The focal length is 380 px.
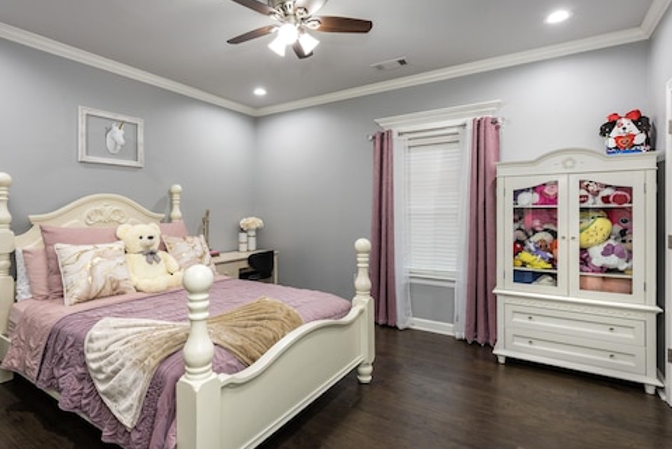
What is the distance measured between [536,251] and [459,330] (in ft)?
3.56

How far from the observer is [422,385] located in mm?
2910

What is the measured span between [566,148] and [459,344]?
194 centimetres

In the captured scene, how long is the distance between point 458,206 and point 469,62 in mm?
1376

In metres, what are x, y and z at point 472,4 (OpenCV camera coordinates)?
(0.91, -1.50, 2.70)

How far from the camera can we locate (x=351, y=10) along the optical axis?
266 cm

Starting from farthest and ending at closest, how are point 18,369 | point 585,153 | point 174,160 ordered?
point 174,160, point 585,153, point 18,369

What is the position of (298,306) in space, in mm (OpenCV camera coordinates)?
(-272, 557, 2602)

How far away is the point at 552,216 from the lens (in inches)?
130

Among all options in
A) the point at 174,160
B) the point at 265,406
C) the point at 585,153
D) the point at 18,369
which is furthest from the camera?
the point at 174,160

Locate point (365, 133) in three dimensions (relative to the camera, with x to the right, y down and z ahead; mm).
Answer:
(310, -1037, 4408)

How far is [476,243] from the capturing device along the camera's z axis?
12.4ft

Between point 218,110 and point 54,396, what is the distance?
3.46 m

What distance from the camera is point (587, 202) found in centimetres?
314

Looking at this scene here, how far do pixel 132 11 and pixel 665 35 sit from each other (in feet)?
11.9

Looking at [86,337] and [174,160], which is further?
[174,160]

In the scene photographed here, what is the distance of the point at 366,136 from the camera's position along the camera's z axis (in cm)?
439

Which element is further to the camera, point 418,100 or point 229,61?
point 418,100

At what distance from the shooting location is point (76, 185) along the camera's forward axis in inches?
122

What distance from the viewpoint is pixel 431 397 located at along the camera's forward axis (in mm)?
2725

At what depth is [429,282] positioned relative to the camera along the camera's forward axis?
4175 mm

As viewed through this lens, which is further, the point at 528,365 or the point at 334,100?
the point at 334,100

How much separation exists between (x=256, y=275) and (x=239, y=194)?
1127mm
